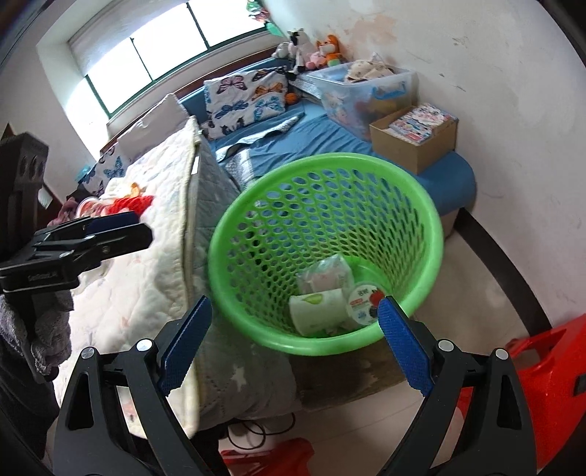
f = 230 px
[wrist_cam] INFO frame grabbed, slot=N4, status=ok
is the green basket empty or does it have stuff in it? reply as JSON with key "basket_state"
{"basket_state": "has items in it"}
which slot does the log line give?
Slot N4
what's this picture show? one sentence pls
A gripper's-eye view of a green plastic basket holding a few white items, in a room with a bed, a blue padded seat and soft toys.
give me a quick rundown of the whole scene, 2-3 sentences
A green perforated plastic basket with a few white containers in it sits in front of the gripper, between a bed with a pale quilt and a white wall. Behind it is a blue padded seat under a window, holding a patterned pillow, a cardboard box and a clear plastic bin with soft toys on and around it. Part of another robot arm or gripper shows at the left, and there are red plastic objects near the floor.
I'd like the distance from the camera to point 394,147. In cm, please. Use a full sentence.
Point 394,147 is at a depth of 61.9 cm.
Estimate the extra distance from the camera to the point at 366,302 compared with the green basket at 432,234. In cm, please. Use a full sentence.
The distance from the camera to the point at 366,302 minus the distance to the green basket at 432,234 comes out to 18.0 cm.
